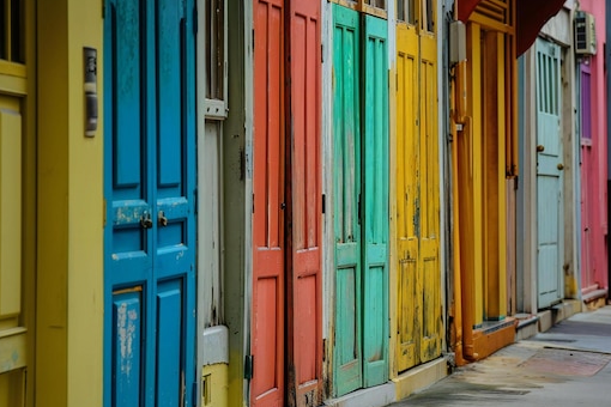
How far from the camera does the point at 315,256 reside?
28.3 feet

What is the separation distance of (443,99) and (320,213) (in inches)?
123

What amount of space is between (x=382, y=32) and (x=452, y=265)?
8.35 feet

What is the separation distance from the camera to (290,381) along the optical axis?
822cm

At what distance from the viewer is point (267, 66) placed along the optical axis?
800 cm

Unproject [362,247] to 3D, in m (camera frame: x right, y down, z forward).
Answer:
(0.36, 0.28, 9.51)

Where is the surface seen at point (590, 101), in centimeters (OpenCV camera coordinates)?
(357, -128, 1856)

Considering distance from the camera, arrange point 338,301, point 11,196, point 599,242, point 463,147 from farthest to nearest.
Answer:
point 599,242, point 463,147, point 338,301, point 11,196

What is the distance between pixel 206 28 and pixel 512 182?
731cm

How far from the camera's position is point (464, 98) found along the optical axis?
1193 cm

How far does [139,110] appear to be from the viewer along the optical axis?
20.6 feet

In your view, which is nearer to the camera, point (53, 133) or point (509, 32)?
point (53, 133)

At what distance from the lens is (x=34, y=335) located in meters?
5.46

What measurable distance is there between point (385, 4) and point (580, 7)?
8.40 metres

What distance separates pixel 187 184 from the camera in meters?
6.80

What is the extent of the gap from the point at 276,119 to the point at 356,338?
6.24ft

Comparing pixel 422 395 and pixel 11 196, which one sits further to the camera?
pixel 422 395

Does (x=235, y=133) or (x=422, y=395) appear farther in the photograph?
(x=422, y=395)

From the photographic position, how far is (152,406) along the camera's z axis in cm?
642

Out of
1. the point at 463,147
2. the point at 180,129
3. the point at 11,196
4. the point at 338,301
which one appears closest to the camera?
the point at 11,196

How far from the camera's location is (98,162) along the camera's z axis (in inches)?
226

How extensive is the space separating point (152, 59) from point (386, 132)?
377 centimetres

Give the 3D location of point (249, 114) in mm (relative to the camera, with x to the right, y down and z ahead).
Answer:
(-282, -451, 7516)
